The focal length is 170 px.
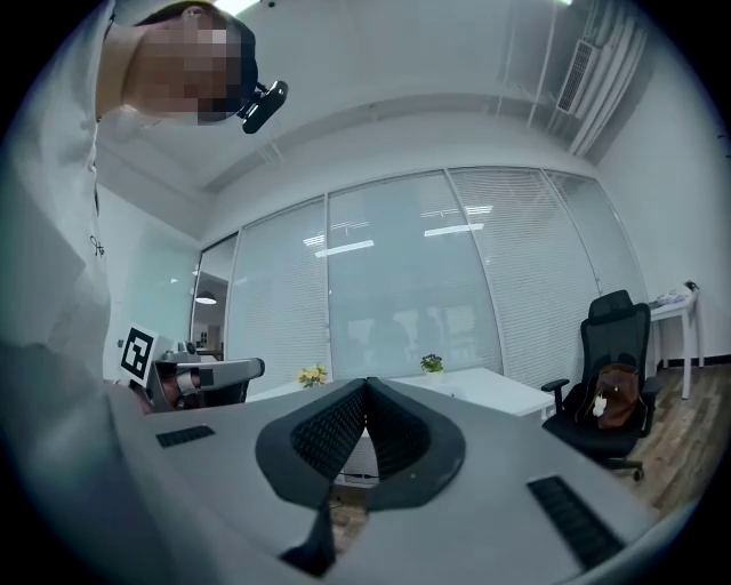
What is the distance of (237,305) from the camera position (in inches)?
53.80

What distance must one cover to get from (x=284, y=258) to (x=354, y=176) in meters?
0.968

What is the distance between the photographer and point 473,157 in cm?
117.3

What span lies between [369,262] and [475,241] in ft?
2.458

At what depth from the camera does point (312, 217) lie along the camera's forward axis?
139.7 centimetres

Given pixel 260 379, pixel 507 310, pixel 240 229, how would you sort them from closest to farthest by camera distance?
pixel 507 310, pixel 260 379, pixel 240 229

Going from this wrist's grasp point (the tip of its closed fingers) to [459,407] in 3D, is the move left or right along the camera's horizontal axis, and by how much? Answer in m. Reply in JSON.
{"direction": "right", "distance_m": 0.052}

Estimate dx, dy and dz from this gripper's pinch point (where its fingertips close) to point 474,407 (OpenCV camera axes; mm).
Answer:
(60, 2, -39)

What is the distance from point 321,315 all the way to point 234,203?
205.6 centimetres

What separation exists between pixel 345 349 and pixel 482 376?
797 millimetres

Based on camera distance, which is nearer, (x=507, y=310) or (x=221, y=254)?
(x=507, y=310)

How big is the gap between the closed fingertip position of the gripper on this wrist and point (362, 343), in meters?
0.991

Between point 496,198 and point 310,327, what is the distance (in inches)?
68.20

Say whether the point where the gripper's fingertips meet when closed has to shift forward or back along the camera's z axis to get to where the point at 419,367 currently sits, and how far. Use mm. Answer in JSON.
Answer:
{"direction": "forward", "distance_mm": 857}

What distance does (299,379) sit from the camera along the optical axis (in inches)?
32.58

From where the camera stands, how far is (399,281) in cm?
110.3

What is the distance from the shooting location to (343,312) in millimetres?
1137

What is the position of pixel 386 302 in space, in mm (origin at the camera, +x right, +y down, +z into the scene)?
(128, 50, 1093)

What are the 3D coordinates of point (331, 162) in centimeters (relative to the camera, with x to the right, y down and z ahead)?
(-36.1, -136.8, 151.4)

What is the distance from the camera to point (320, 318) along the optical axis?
115.3 cm

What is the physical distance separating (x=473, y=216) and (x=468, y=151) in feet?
2.648

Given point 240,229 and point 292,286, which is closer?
point 292,286

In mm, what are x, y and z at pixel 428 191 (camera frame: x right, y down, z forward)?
(496, -823, 1209)

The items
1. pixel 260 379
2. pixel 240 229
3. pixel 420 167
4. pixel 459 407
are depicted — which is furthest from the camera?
pixel 240 229

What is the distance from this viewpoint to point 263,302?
130.1 centimetres

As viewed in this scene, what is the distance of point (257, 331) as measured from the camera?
1.247 meters

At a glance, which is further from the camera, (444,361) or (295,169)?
(295,169)
